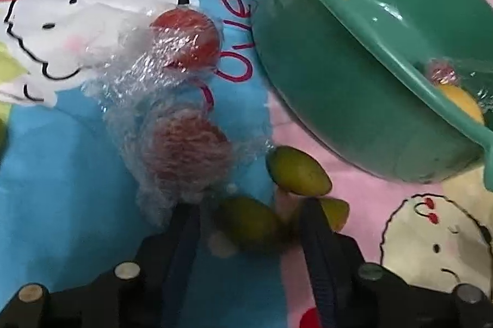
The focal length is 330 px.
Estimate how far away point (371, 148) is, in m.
0.14
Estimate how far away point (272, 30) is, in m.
0.15
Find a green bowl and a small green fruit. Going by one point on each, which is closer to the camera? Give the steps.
Green bowl: at (346, 62), depth ≈ 11.9 cm
Small green fruit: at (295, 170), depth ≈ 14.0 cm
Depths: 11.9 < 14.0
Closer to the camera: green bowl
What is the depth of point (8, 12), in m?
0.13
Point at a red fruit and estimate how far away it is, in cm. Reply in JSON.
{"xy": [189, 38], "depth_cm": 13.7}
